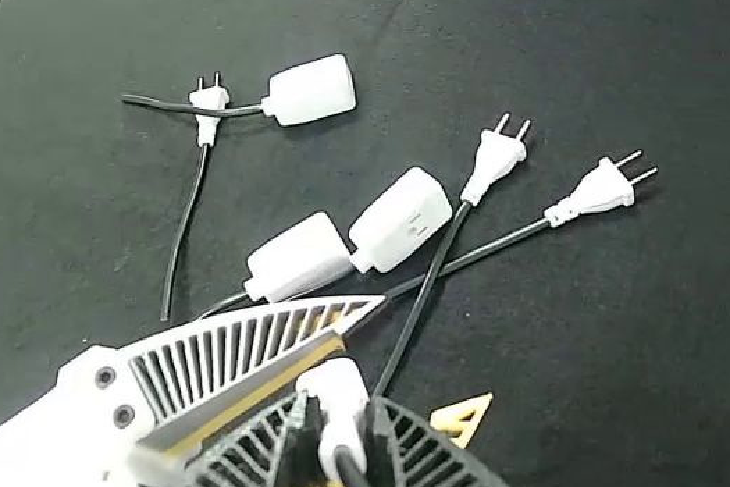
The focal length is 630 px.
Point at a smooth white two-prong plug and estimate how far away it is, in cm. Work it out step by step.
Pixel: (499, 152)
Edges: (476, 154), (513, 166)
Size in the image = √((513 - 476)² + (166 - 154)²) = 39 px
Real size ≈ 1.8 cm
Depth = focal length × real size / size in the image = 630 × 1.8 / 39 = 29.1 cm
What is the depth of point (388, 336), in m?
0.293
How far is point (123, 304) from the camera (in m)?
0.354
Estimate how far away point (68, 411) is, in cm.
15.9
